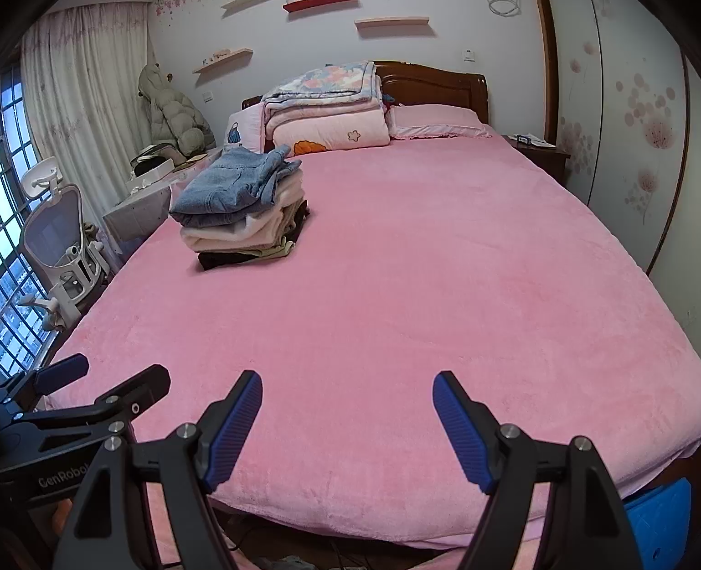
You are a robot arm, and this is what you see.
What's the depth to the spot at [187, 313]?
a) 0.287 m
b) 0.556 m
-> b
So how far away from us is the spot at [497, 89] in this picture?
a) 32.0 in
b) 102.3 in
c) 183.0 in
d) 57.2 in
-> d
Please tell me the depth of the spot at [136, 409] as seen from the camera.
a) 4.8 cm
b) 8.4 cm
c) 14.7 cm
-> b
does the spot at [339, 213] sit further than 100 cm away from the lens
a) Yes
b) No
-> b
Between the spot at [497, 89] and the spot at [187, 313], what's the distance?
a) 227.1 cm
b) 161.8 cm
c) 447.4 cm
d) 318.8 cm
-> a
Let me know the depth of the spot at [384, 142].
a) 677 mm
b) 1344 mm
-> b
